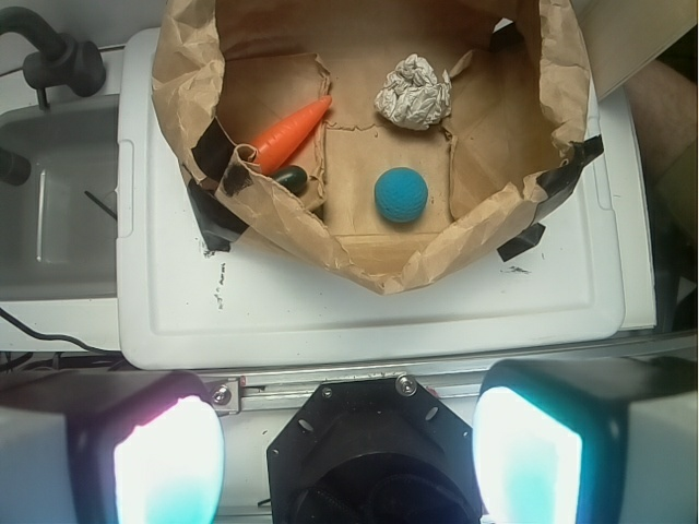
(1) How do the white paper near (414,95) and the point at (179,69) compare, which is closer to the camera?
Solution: The point at (179,69).
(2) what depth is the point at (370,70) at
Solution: 0.294 m.
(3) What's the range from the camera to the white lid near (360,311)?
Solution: 0.282 m.
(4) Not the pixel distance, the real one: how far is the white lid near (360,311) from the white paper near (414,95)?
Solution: 0.167 m.
